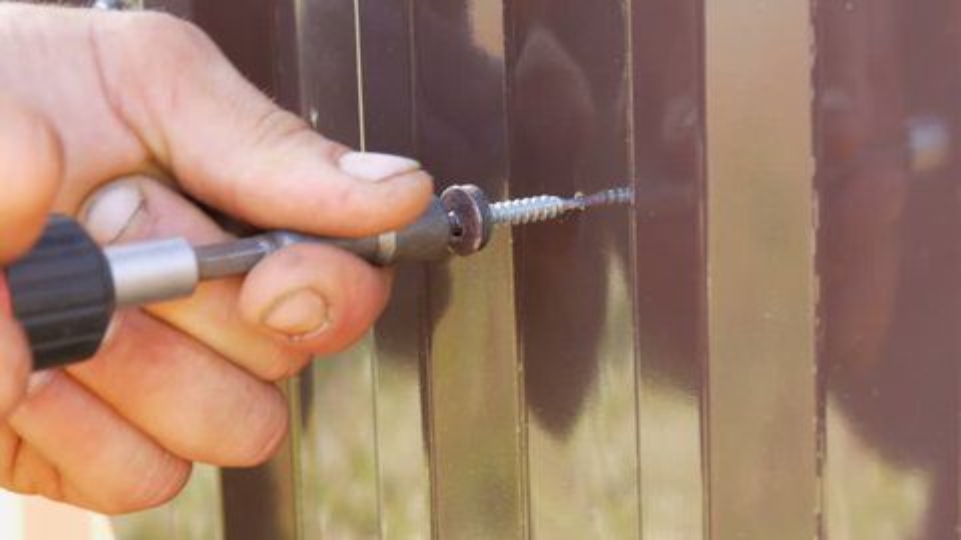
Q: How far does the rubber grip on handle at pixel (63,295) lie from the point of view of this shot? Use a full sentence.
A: In this image, the depth of the rubber grip on handle at pixel (63,295) is roughly 15.7 inches.
